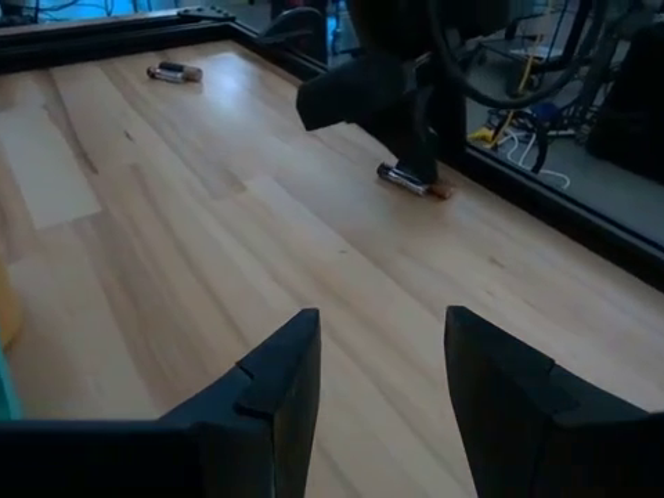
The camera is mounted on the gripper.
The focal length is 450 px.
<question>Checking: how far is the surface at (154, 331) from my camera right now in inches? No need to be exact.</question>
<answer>9</answer>
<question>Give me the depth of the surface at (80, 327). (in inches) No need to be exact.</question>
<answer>9</answer>
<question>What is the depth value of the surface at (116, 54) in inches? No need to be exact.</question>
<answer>21</answer>
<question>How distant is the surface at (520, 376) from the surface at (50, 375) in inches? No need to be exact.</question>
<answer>9</answer>
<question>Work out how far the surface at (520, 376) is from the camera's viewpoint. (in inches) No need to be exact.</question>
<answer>3</answer>
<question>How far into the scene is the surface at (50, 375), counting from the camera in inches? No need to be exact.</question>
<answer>8</answer>
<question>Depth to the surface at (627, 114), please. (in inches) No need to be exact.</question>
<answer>75</answer>
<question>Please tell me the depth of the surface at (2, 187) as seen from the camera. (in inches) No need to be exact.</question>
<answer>13</answer>
